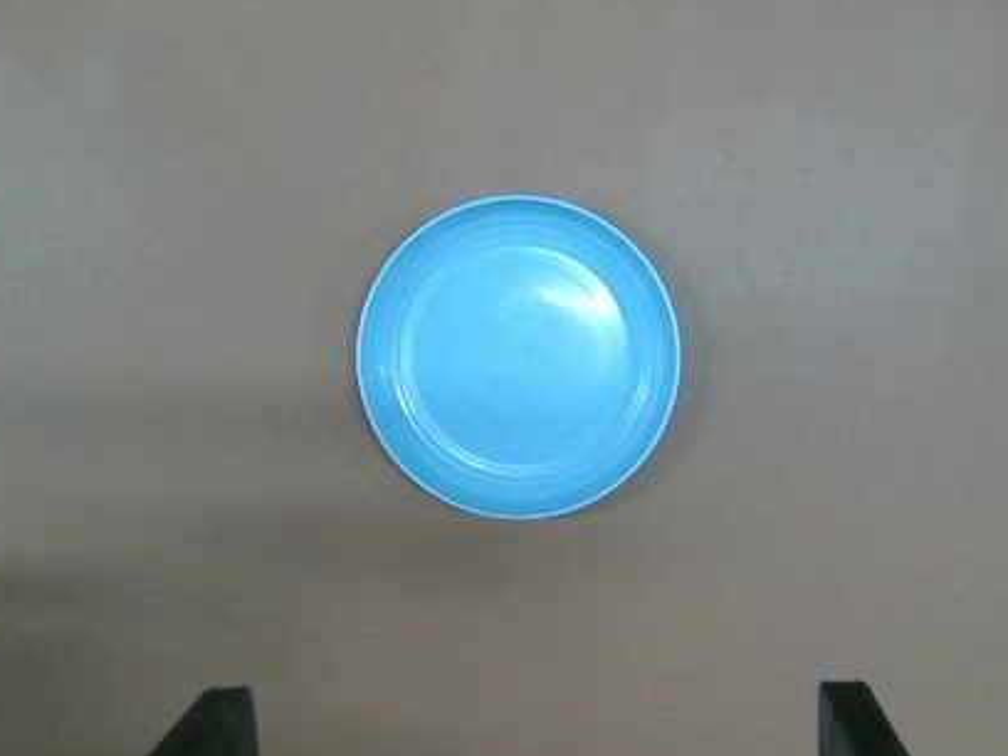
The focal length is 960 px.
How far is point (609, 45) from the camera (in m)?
0.59
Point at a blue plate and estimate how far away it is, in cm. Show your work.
Location: (517, 339)
Opposite edges: (403, 243), (631, 470)
Size in pixels = sqrt((631 - 403)^2 + (470 - 243)^2) = 322 px
Physical size ≈ 19.5 cm
Depth = focal length * physical size / size in pixels = 960 * 19.5 / 322 = 58.1 cm
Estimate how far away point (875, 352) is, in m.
0.60
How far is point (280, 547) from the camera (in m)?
0.61
